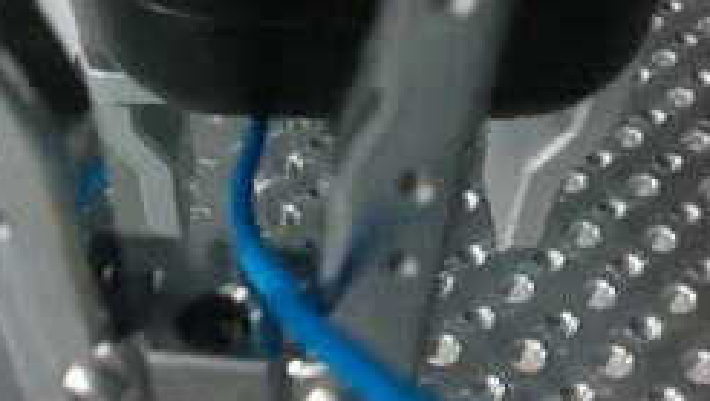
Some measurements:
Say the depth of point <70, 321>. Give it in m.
Somewhere near 0.064 meters.
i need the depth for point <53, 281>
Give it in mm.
Estimated at 61 millimeters.
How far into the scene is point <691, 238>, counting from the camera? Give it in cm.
Looks like 24.4 centimeters.
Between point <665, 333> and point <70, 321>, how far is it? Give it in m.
It's about 0.186 meters.
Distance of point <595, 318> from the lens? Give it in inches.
Estimated at 8.8 inches.
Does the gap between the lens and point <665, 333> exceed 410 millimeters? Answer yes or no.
no
